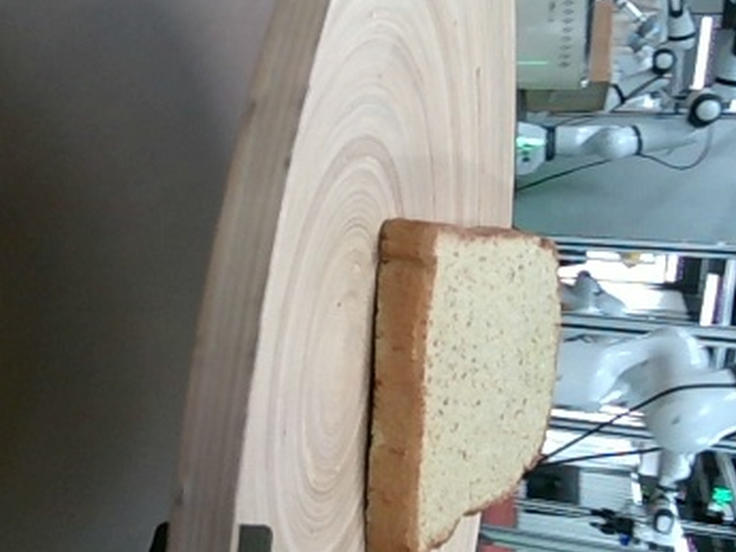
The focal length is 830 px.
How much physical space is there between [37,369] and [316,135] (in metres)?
0.11

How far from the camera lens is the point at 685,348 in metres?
1.33

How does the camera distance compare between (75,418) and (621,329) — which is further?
(621,329)

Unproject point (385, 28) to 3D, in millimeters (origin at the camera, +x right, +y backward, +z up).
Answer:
(4, -207, 62)

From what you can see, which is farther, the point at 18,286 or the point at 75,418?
the point at 75,418

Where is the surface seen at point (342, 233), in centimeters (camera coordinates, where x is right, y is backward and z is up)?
(-0.7, -21.2, 1.1)

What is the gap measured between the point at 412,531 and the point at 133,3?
7.63 inches

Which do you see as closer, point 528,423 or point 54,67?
point 54,67

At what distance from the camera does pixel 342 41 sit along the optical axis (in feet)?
0.59

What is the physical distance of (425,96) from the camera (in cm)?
25.3

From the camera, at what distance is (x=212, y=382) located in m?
0.11

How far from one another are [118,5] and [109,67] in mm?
21

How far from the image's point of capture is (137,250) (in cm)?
28.0

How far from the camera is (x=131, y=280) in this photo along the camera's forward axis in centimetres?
27.8

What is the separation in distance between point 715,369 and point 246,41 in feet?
3.60

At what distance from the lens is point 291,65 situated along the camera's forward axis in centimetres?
12.0

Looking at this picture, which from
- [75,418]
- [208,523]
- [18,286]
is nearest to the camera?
[208,523]

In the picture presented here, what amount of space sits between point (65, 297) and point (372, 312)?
93 millimetres

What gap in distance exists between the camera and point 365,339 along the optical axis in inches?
9.84

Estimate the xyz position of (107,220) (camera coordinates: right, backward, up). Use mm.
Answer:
(-84, -259, 18)

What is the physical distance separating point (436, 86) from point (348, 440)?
112mm

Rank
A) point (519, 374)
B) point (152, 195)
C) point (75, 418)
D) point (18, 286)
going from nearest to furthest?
1. point (18, 286)
2. point (75, 418)
3. point (152, 195)
4. point (519, 374)

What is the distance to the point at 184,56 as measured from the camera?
30.9 cm
